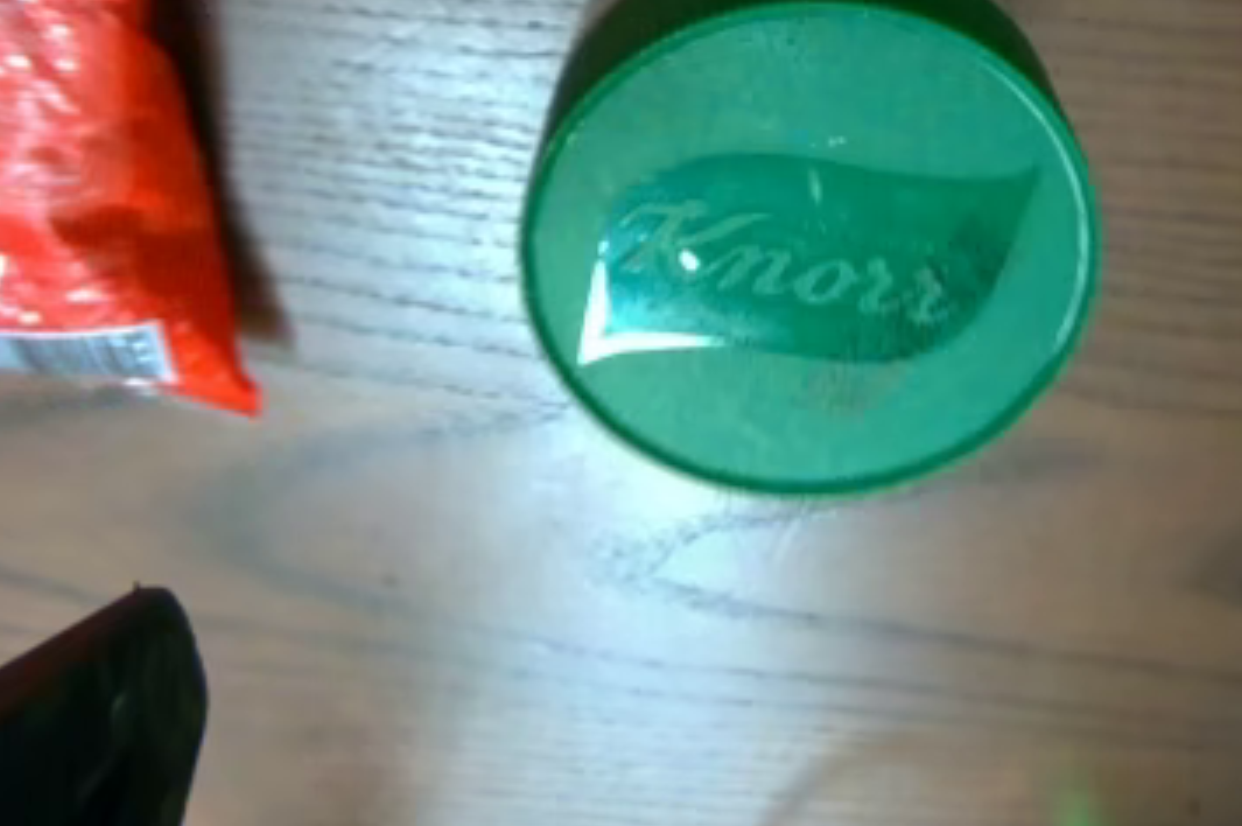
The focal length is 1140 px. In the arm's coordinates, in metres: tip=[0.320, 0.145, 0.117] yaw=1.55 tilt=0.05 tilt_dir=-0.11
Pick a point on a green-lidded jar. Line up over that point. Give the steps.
Green-lidded jar: at (809, 236)
Spot straight below the gripper: (744, 385)
Gap right in the image ≈ 0.008 m
Gap up in the image ≈ 0.019 m
Image right, in the arm's axes = (cos(yaw), sin(yaw)) = (cos(1.55), sin(1.55)) = (0.021, 1.000)
Image up, in the arm's axes = (-sin(yaw), cos(yaw)) = (-1.000, 0.021)
Move = gap right * image right + gap up * image up = 0.008 * (0.021, 1.000) + 0.019 * (-1.000, 0.021) = (-0.019, 0.008) m
Goal = tip + move = (0.320, 0.145) + (-0.019, 0.008) = (0.301, 0.153) m
Length of the move = sqrt((-0.019)^2 + 0.008^2) = 0.021 m
Lined up before the move (within 0.02 m)? 0.021 >= 0.02, so no
